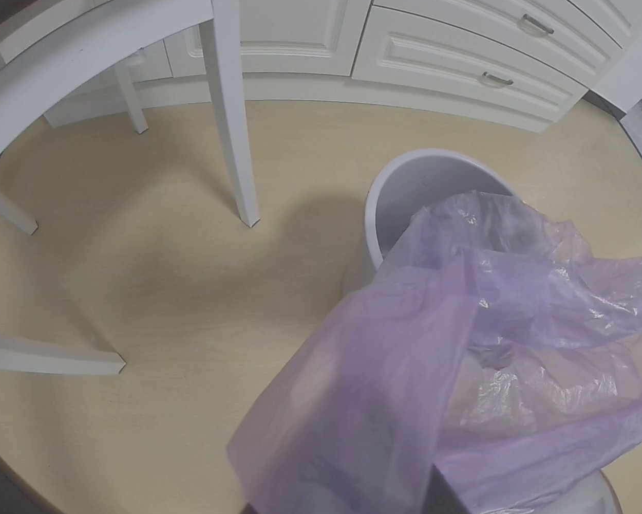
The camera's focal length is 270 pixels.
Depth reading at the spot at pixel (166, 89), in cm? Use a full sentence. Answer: Relative to the camera, the spot at pixel (166, 89) sits at a depth of 50.9 cm.
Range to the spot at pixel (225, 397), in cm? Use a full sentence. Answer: The distance from the camera to the spot at pixel (225, 397) is 36.9 cm.
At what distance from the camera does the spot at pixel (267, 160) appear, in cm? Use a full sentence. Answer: The distance between the lens and the spot at pixel (267, 160) is 53.1 cm.
